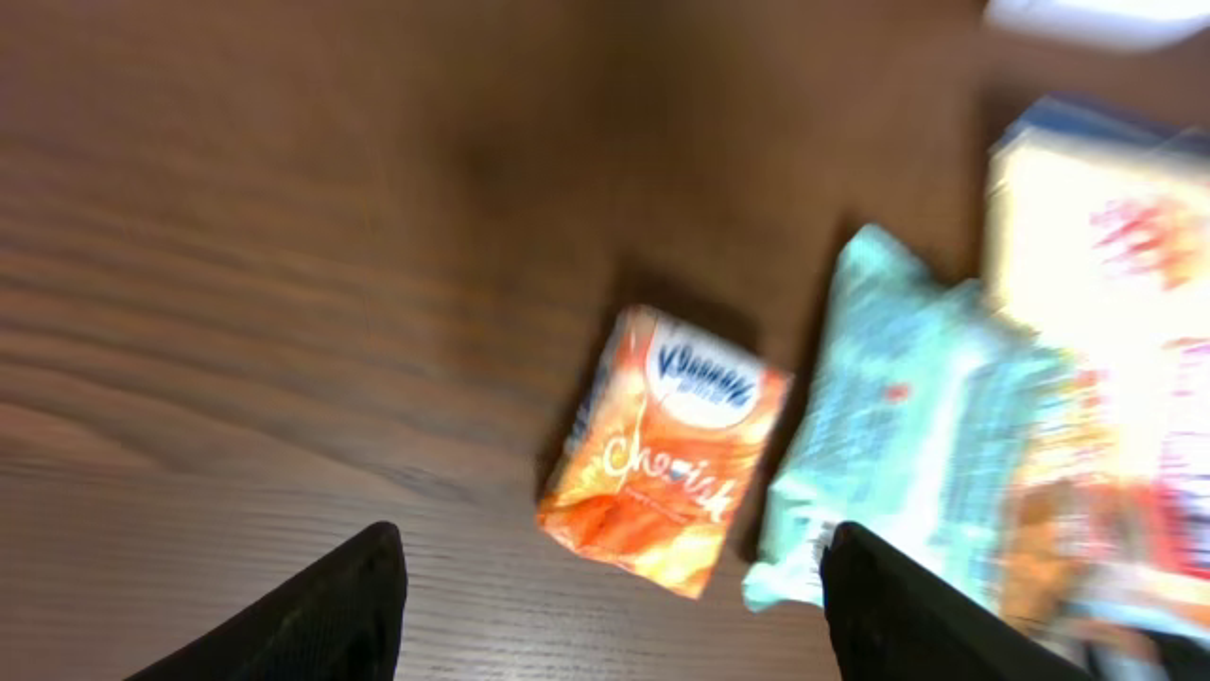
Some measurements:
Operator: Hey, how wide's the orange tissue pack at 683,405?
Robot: Maybe 5 cm.
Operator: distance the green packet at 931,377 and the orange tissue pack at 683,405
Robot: Around 8 cm, point to point.
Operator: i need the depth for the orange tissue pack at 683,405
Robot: I'd say 18 cm.
